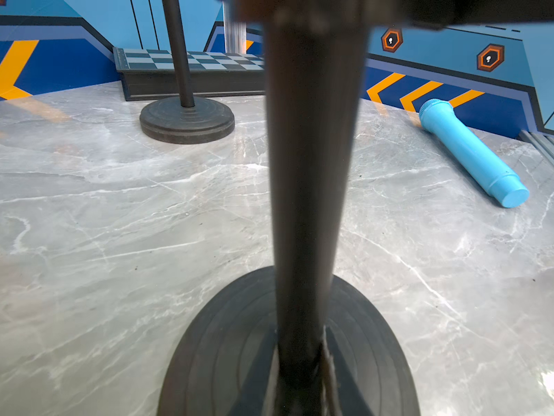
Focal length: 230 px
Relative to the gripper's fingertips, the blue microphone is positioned 8.7in right, 0.4in up and 9.2in forward.
